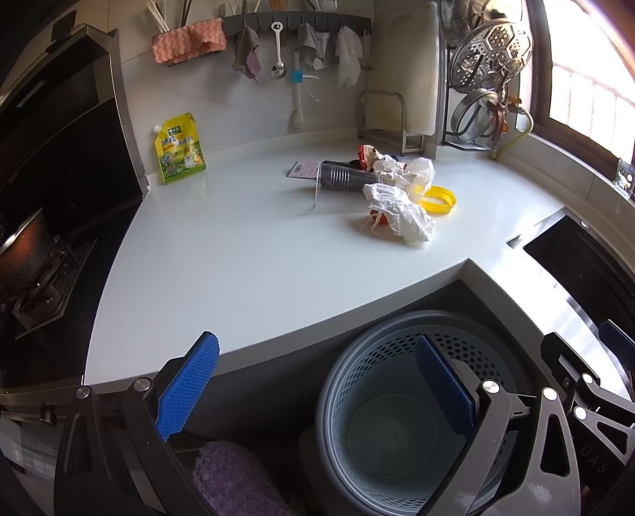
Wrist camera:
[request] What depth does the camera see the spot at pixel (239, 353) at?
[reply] ~20.1 centimetres.
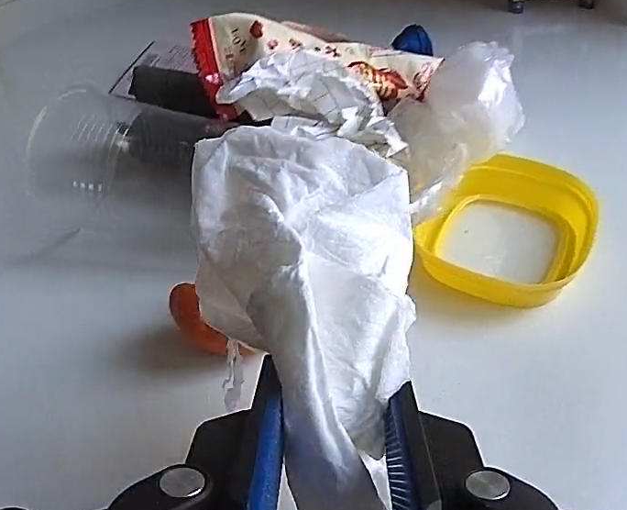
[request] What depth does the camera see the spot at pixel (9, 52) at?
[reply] ~50.1 centimetres.
